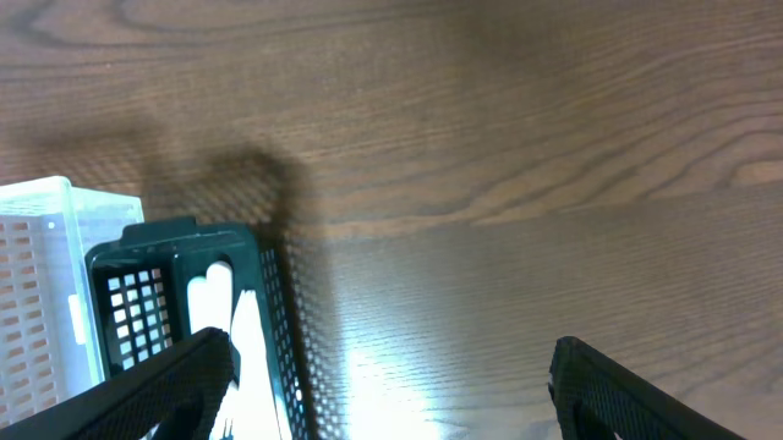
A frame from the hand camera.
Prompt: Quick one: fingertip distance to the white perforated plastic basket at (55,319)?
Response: approx 415 mm

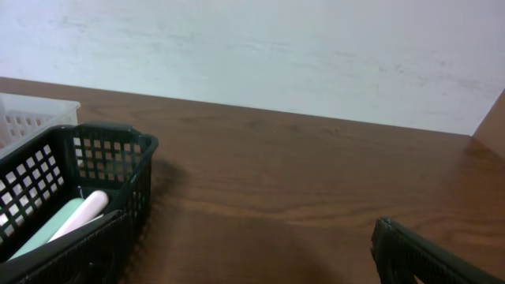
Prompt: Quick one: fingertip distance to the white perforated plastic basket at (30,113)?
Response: approx 388 mm

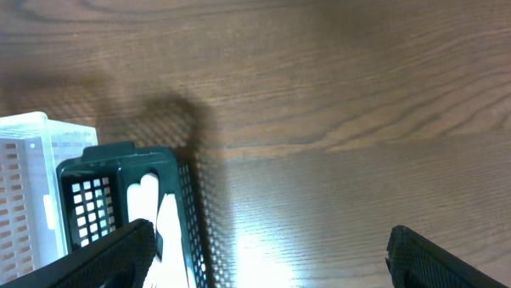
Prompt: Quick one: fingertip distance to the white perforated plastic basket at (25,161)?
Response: approx 418 mm

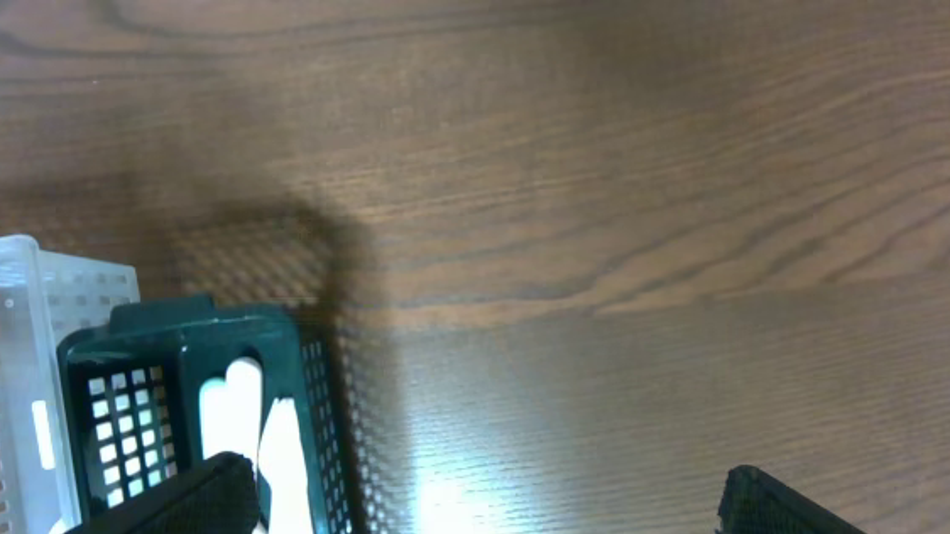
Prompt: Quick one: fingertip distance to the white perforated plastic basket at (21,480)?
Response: approx 419 mm

